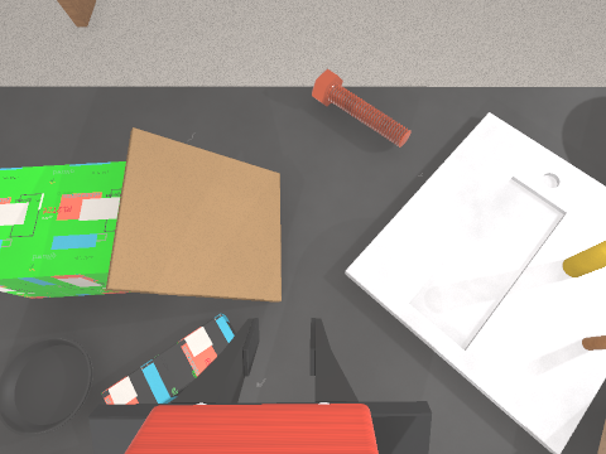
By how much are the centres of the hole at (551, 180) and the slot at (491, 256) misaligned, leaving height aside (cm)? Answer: 8.1
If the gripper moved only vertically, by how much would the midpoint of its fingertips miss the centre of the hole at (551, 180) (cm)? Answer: 22.2
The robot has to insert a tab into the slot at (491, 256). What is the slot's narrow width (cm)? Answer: 4.6
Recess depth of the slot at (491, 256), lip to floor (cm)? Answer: 0.4
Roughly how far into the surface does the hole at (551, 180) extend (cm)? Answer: 0.4
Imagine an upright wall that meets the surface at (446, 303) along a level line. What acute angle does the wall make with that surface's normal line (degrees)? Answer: 0
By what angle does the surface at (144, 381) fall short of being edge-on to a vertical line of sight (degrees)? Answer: 90
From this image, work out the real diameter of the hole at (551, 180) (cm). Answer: 1.3
